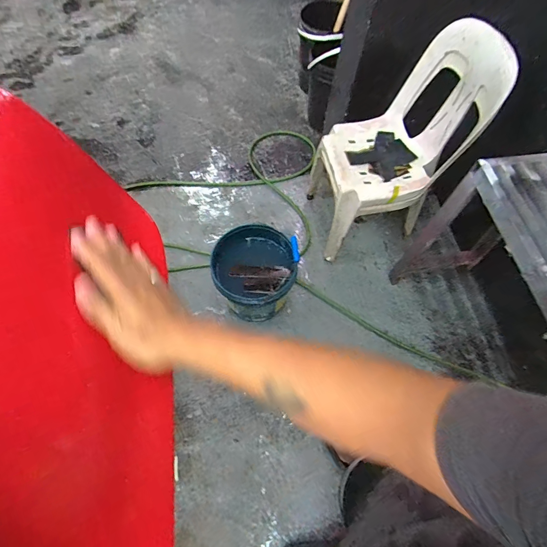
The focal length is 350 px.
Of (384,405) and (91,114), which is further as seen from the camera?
(91,114)

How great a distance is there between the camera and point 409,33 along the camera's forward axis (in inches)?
51.78

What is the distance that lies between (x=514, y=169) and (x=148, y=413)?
43.58 inches

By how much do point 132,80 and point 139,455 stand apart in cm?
254.7

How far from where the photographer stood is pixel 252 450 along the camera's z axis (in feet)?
4.148

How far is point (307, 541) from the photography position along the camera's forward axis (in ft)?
3.702

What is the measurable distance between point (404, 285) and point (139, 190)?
1384mm

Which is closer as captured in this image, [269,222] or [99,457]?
[99,457]

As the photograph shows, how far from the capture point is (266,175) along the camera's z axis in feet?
6.185

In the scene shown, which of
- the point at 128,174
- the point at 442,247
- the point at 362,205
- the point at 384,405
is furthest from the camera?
the point at 128,174

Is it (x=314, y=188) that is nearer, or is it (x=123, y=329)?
(x=123, y=329)

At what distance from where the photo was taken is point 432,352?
141.2 centimetres

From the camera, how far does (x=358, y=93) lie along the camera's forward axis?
1549 mm

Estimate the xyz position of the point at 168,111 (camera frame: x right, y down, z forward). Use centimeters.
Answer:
(-64.9, -99.8, 213.3)

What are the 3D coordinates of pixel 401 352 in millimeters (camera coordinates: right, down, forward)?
(511, 317, 1382)

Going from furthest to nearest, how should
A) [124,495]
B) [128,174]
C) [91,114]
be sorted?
[91,114], [128,174], [124,495]

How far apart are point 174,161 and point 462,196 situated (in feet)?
4.815

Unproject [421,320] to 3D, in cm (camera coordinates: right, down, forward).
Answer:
(63.7, 20.3, 148.6)

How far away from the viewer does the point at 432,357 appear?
1361 mm

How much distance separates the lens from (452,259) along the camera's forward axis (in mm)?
1579

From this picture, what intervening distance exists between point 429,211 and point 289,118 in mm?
1021

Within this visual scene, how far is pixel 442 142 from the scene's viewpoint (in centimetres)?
128.6

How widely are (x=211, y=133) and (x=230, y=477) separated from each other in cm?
176.2
